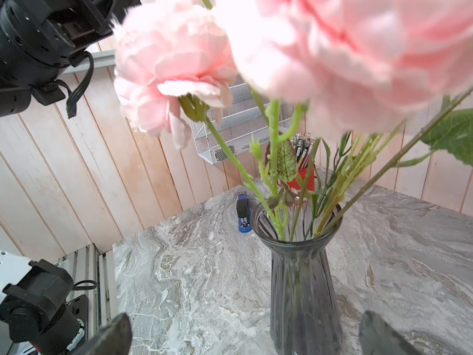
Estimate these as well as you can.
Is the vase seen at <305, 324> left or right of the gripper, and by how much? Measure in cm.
That's 7.1 cm to the right.

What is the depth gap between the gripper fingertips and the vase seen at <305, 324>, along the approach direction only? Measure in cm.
12.9 cm forward.

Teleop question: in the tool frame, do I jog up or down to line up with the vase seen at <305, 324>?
It's down.

